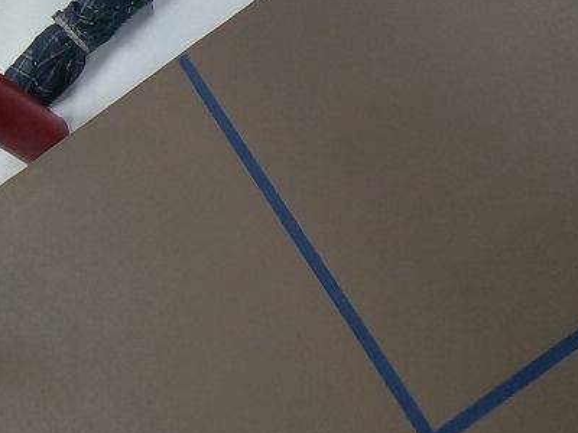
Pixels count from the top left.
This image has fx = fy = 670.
Which has the larger depth value, point [444, 273] or point [350, 18]? Answer in a sentence.
=> Point [350, 18] is deeper.
What's the distance to point [181, 374] from the camera position? A rough figure will do. Tell me briefly.
=> 51 centimeters, roughly.
Length of the straight line joining point [374, 197] and point [311, 204]? A rough figure will do. Answer in a sentence.
=> I get 5 centimeters.
Camera-to-point [311, 204] range? A rough figure will do. Tell me briefly.
=> Maybe 52 centimeters.
How far away does point [374, 197] sit from the point where this was shot? A rough figure will do. Tell me briefly.
=> About 51 centimeters.
